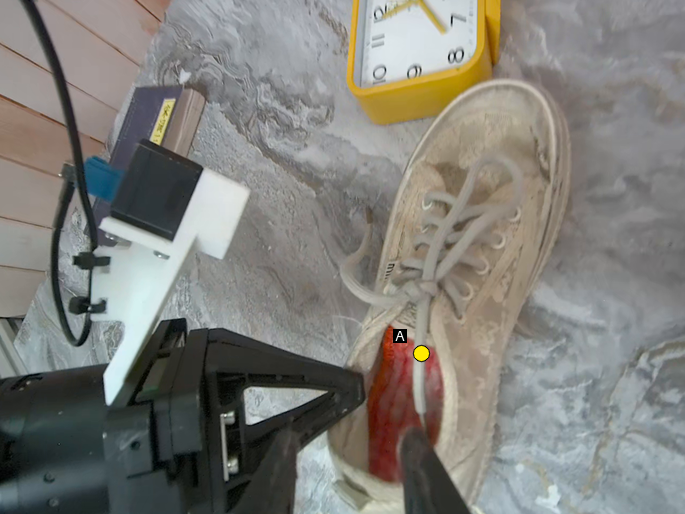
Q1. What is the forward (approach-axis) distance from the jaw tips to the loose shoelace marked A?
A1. 65 mm

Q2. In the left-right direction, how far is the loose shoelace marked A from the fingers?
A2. 31 mm to the right

